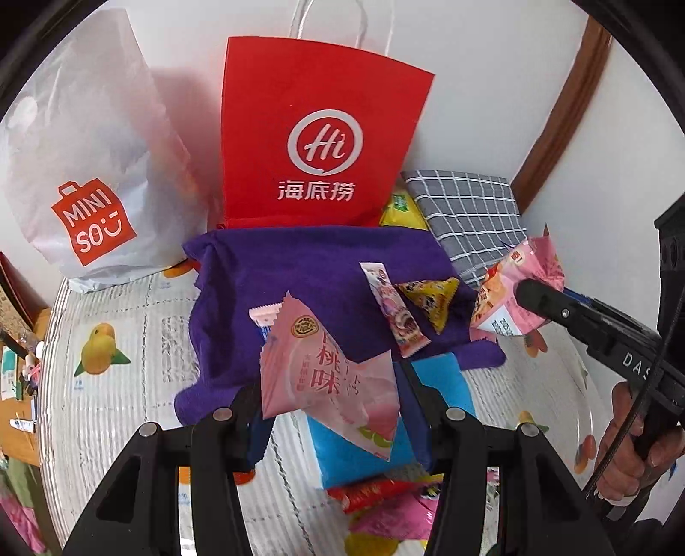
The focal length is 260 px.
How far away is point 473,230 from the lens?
0.432 metres

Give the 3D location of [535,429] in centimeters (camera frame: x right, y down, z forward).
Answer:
(6.4, 4.3, 5.9)

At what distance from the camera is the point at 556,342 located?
0.370 meters

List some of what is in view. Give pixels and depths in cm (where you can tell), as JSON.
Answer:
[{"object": "pink peach-flavour snack packet", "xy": [329, 376], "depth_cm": 9.5}, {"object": "purple cloth", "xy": [299, 265], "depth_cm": 33.6}, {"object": "long pink packet", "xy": [394, 312], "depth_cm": 29.7}, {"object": "yellow triangular packet", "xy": [432, 299], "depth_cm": 30.2}, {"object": "white Miniso bag", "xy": [85, 171]}, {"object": "red paper bag", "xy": [317, 137], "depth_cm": 24.2}]

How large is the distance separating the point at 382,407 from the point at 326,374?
0.091 feet

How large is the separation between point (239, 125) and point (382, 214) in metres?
0.248

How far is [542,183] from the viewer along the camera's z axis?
0.487m

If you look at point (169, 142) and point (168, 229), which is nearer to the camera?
point (169, 142)

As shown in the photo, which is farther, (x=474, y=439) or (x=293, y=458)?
(x=293, y=458)

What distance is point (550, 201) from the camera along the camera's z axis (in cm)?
48.2

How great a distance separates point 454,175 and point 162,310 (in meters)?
0.532

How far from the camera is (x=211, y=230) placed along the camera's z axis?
0.320 meters

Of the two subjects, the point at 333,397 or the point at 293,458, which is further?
the point at 293,458

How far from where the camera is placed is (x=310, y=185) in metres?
0.294

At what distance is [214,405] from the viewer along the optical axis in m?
0.187

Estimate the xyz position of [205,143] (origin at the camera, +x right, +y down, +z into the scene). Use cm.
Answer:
(-18.2, -21.2, 28.4)

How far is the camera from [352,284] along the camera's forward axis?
1.107 feet

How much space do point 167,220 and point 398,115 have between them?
28.2 centimetres
